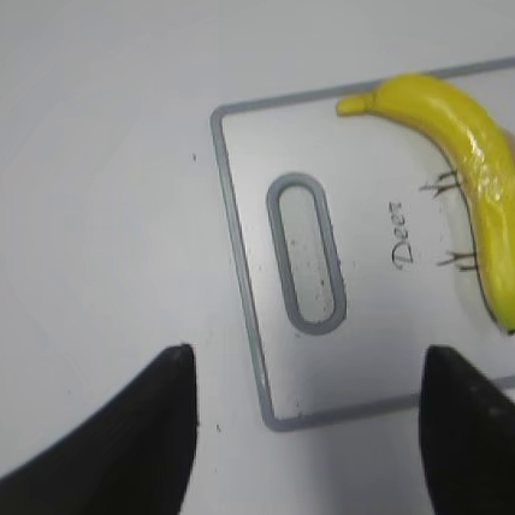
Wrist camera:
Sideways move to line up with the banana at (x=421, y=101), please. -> Right by 7.4 cm
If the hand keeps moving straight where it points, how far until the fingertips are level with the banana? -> ~27.8 cm
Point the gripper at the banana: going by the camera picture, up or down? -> Up
